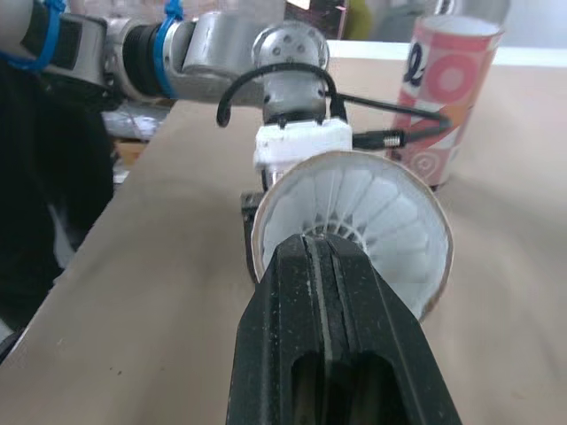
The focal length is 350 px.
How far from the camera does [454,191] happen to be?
353 millimetres

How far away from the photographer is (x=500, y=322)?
0.242m

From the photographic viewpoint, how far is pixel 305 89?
257mm

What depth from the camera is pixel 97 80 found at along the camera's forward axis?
0.311 meters

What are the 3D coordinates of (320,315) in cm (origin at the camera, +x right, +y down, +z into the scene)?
(0.6, 1.8, 6.2)

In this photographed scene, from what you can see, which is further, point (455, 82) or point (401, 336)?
point (455, 82)

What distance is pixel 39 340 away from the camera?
0.233 metres

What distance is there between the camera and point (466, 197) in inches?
13.64

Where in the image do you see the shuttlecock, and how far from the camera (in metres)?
(381, 208), 0.167 metres

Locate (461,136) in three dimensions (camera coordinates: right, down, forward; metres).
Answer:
(0.158, -0.070, 0.315)

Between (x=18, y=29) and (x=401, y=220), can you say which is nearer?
(x=401, y=220)

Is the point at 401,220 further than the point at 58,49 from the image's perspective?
No

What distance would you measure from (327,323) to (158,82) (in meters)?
0.313

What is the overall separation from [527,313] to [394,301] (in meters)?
0.242

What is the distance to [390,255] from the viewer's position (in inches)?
6.45

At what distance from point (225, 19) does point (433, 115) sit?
19.2cm

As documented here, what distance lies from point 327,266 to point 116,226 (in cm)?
29.0

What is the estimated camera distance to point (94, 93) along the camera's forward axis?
1.047 feet
